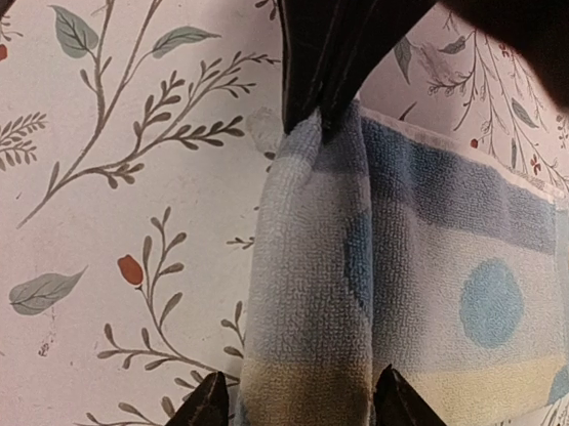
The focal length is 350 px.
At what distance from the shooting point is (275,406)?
0.307 ft

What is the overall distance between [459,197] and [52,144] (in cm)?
17.7

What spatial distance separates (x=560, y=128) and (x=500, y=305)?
17.1cm

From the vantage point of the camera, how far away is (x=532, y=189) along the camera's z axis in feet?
0.602

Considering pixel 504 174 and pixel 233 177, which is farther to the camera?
pixel 504 174

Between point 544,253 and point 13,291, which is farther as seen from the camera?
point 544,253

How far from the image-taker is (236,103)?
12.8 centimetres

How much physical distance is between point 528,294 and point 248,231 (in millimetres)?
165

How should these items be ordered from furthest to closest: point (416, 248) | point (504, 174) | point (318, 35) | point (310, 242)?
1. point (504, 174)
2. point (416, 248)
3. point (310, 242)
4. point (318, 35)

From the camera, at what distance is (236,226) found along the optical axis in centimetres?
12.3

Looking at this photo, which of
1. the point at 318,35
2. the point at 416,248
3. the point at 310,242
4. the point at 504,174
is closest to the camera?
the point at 318,35

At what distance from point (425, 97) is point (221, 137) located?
0.107 meters

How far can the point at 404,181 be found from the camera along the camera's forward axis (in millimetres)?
143

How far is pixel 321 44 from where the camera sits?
8.7 cm

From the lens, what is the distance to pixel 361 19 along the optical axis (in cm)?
8.2

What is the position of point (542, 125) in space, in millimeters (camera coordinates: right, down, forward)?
(191, -64, 204)

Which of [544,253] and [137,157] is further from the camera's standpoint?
[544,253]

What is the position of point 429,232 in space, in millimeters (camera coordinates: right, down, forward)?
(64, 9, 145)

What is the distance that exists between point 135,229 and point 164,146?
3.1cm

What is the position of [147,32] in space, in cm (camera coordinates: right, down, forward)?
(-5.6, -7.2, 11.9)

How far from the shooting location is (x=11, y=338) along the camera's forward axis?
91 millimetres

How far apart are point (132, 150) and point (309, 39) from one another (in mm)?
71

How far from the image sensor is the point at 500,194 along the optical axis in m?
0.169
